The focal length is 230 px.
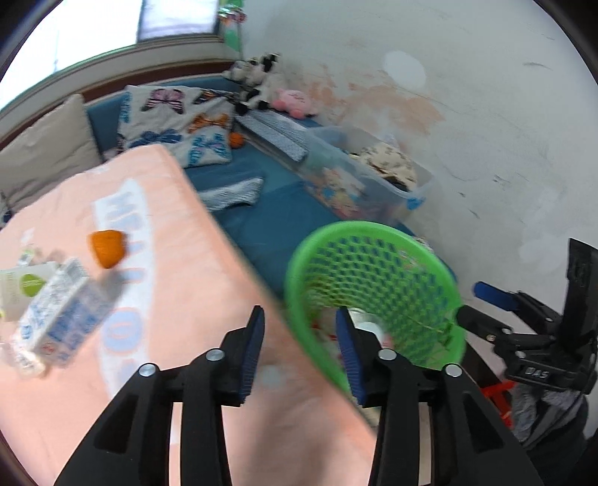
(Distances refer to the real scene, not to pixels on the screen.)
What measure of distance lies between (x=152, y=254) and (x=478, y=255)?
99.5 centimetres

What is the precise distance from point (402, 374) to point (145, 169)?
47.4 cm

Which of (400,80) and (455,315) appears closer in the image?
(455,315)

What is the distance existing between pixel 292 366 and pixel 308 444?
79mm

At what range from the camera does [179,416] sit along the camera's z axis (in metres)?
0.14

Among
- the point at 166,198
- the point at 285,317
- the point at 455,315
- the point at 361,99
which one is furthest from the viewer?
the point at 361,99

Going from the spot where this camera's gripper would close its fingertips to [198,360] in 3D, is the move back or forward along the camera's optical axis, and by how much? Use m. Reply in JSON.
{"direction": "back", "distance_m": 0.060}

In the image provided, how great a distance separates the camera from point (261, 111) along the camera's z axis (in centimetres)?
99.7

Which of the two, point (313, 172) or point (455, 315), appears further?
point (313, 172)

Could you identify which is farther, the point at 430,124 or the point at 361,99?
the point at 361,99

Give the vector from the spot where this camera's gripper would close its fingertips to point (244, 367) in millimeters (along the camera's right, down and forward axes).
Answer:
(-19, 6, -55)

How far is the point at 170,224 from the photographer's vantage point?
0.907ft

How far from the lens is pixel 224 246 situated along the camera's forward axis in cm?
27.4

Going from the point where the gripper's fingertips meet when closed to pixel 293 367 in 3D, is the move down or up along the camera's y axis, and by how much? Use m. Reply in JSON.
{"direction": "down", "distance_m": 0.072}

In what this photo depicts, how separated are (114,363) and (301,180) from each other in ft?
3.04

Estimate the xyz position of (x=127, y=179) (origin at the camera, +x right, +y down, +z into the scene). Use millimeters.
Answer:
(-314, -138, 322)

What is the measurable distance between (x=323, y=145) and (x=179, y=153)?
0.63m

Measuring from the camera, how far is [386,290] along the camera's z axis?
0.42 metres

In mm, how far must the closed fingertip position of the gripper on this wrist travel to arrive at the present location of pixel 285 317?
111

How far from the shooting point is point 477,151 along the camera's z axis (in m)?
0.55

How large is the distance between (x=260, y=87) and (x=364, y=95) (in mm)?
543

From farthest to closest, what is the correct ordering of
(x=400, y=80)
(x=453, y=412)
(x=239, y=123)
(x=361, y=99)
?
1. (x=239, y=123)
2. (x=361, y=99)
3. (x=400, y=80)
4. (x=453, y=412)

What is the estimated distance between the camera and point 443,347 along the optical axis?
0.27 m

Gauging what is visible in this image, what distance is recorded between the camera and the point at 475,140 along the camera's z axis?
53.8 centimetres

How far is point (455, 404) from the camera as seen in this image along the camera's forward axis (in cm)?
4.7

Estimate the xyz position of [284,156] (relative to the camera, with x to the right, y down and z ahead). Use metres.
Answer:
(-0.064, -0.445, 0.981)

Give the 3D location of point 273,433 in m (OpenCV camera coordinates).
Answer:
(-0.022, 0.155, 0.153)
